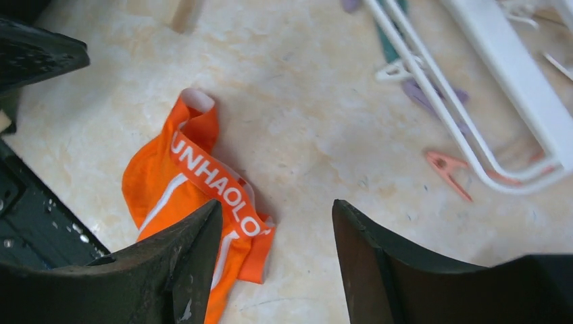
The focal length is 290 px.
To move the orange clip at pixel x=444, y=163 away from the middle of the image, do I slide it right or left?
right
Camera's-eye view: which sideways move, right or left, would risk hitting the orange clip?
right
